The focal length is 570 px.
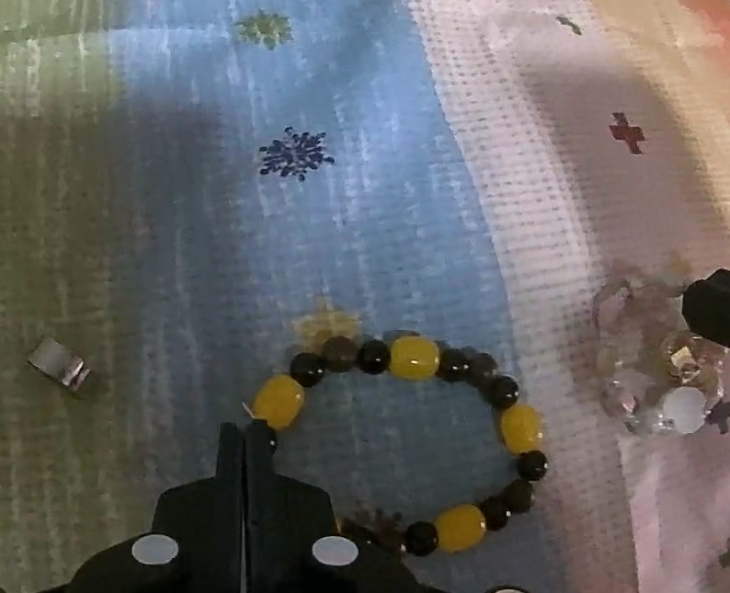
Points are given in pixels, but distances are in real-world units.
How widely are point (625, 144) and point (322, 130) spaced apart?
0.126 m

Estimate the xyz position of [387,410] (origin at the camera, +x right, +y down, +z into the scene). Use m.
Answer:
(0.007, 0.031, 0.156)

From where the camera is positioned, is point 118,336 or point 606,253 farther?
point 606,253

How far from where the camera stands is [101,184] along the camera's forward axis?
154mm

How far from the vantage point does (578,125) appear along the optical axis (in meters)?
0.206

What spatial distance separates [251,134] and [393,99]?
0.169 feet

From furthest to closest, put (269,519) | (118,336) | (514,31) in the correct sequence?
1. (514,31)
2. (118,336)
3. (269,519)

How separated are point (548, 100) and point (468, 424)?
0.420ft

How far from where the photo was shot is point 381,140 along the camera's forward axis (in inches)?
7.13

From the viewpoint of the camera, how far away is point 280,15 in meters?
0.192

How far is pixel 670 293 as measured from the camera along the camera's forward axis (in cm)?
19.2

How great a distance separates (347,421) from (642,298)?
0.382 feet

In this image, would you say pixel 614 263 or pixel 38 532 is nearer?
pixel 38 532

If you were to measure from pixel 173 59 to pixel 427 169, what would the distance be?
94 millimetres

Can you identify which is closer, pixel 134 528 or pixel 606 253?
pixel 134 528

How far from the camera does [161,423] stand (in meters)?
0.137

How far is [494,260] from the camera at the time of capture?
177mm

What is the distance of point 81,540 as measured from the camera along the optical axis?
0.120 m

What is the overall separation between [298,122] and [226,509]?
128 millimetres

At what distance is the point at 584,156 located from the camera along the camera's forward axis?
0.659 feet

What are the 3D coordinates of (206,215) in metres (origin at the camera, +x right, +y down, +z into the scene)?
(-0.046, -0.024, 0.160)

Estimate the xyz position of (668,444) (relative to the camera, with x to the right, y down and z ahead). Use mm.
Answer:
(109, 49, 173)

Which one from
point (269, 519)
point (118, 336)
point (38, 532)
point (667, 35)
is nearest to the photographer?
point (269, 519)
